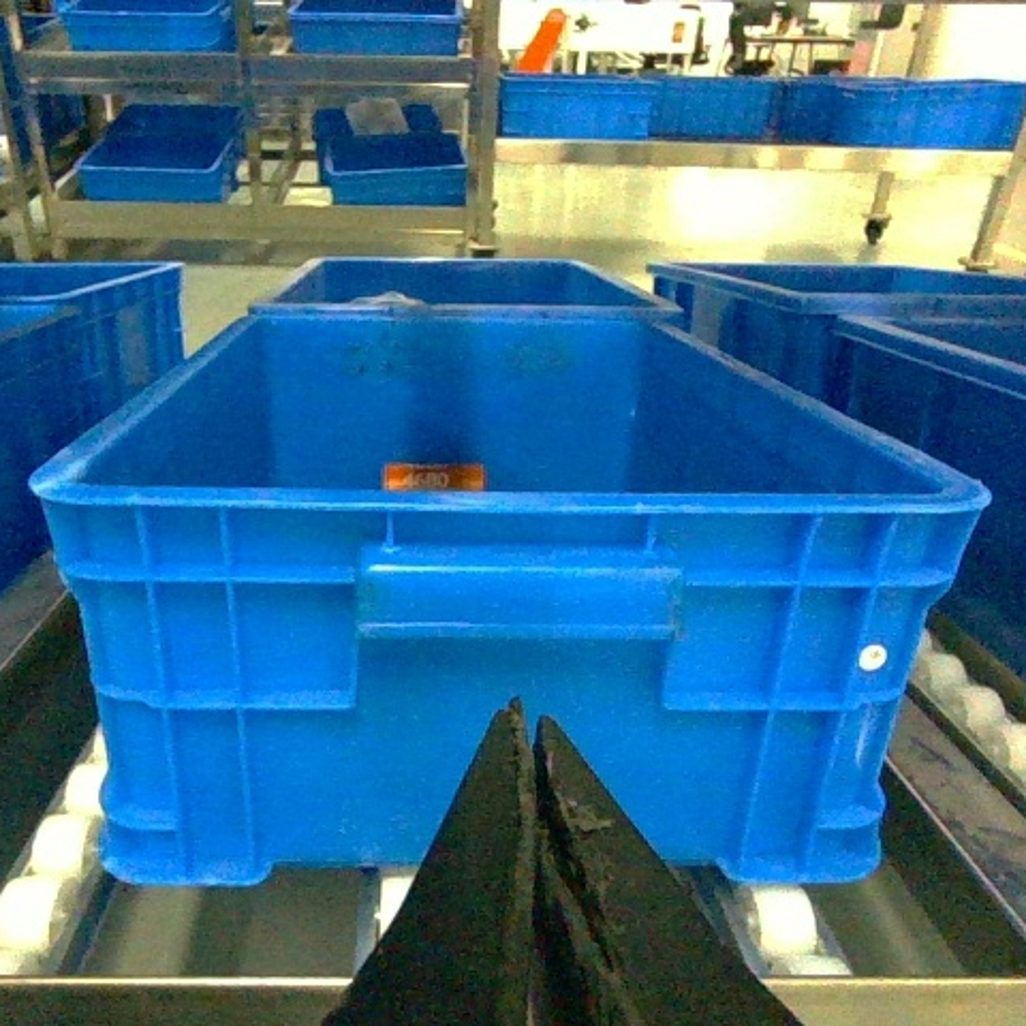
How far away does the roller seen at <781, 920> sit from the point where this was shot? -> Approximately 33 centimetres.
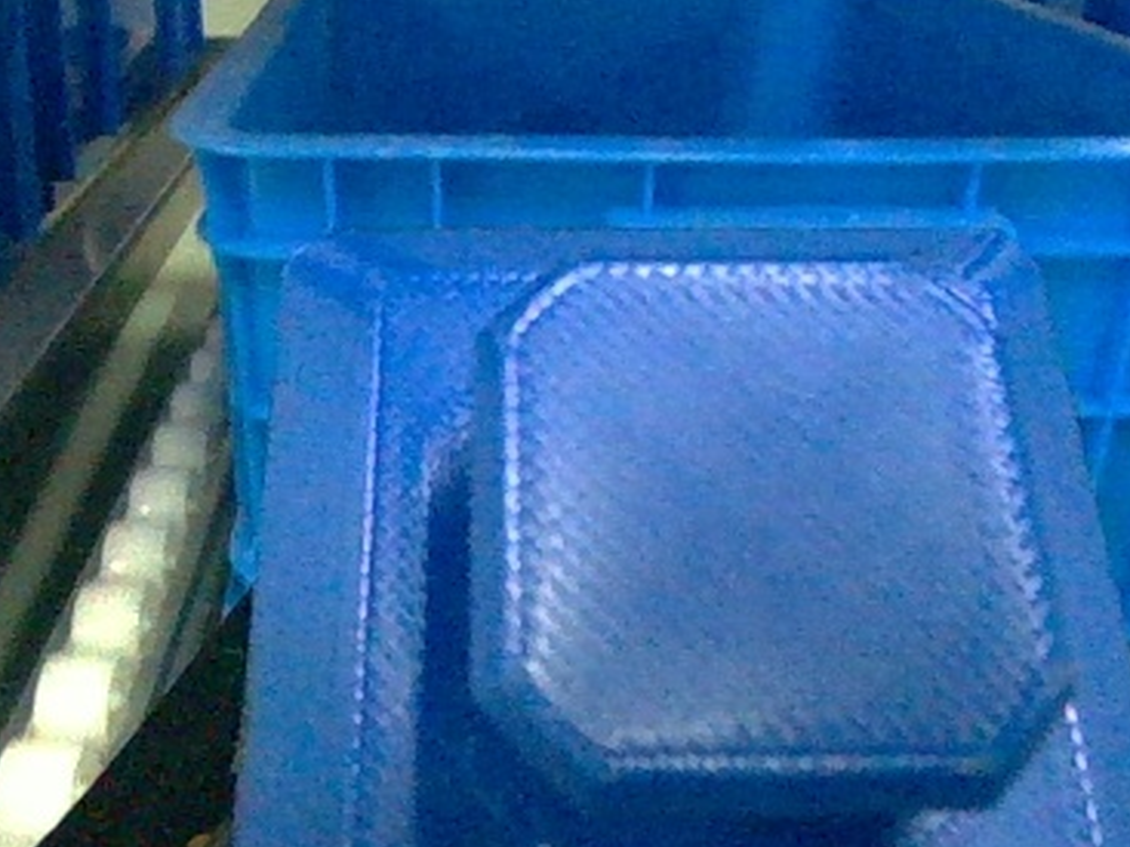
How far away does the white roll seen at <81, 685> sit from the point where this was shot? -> Approximately 37 centimetres.
